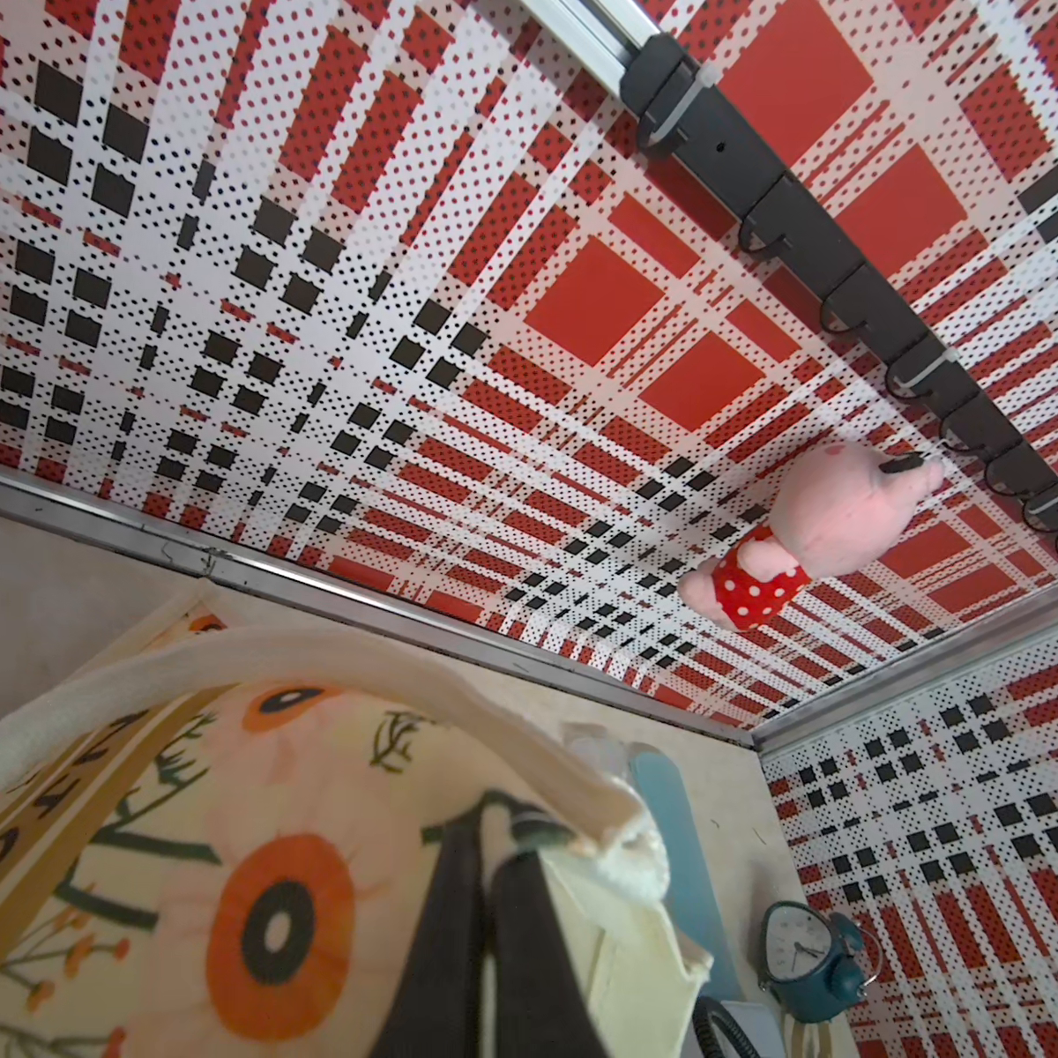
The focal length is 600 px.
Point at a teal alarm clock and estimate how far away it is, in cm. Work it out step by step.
Position in the image: (812, 945)
Edge pixels: (763, 984), (858, 928)
Span in the image = √((858 - 763)² + (984 - 928)²) = 110 px
Real span ≈ 11.3 cm
Depth = focal length × real span / span in the image = 600 × 11.3 / 110 = 61.6 cm
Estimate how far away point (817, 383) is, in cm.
46.4
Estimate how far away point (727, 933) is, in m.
0.634
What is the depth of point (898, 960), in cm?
71.6
